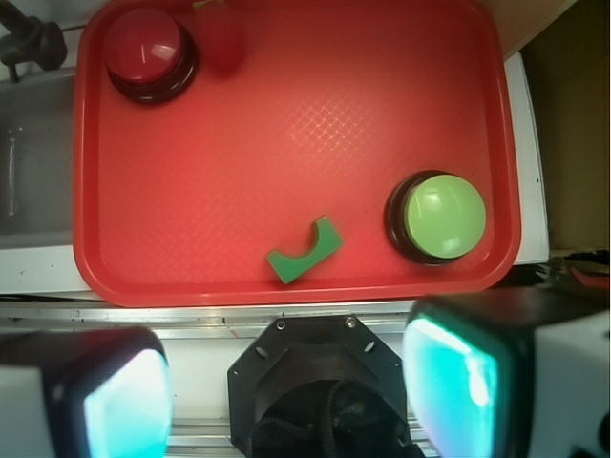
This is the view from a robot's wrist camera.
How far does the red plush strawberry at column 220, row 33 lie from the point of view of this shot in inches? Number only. 10.5
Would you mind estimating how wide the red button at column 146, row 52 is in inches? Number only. 3.3
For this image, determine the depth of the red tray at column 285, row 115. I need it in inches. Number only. 11.7
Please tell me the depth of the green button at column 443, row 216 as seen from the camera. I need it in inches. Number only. 10.3
